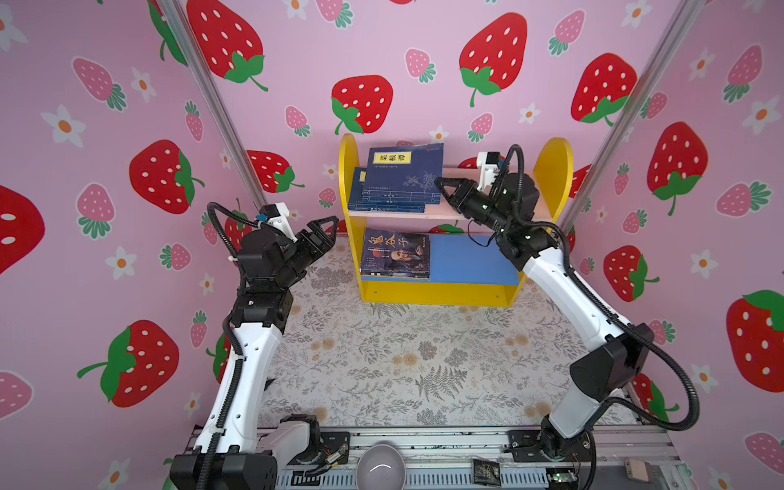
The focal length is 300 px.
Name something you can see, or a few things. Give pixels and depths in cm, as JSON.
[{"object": "dark portrait cover book", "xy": [386, 252], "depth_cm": 93.3}]
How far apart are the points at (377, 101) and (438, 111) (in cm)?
18.5
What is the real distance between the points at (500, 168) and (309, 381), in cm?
76.4
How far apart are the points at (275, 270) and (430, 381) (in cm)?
56.6
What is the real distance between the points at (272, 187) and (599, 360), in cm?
110.0
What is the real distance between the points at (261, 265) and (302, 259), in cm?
10.9
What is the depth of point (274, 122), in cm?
92.3
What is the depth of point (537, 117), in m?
0.921
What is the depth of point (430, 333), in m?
0.958
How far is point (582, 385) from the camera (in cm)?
50.5
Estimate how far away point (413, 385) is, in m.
0.859
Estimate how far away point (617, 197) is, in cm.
95.8
